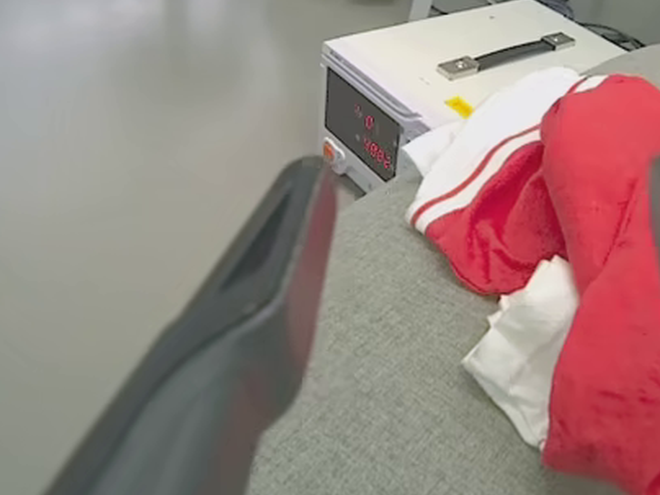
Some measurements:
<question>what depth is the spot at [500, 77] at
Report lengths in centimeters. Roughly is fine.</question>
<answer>It's roughly 84 centimeters from the lens.</answer>
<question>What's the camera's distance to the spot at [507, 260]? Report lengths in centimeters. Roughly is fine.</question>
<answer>That's 32 centimeters.</answer>
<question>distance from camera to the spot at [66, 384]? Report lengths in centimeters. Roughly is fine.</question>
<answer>The camera is 77 centimeters from the spot at [66, 384].</answer>
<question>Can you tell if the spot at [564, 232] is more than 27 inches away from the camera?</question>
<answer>nope</answer>
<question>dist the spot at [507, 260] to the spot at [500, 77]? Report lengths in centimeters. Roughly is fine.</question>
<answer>About 57 centimeters, straight-line.</answer>
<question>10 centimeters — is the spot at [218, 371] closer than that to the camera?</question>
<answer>yep</answer>
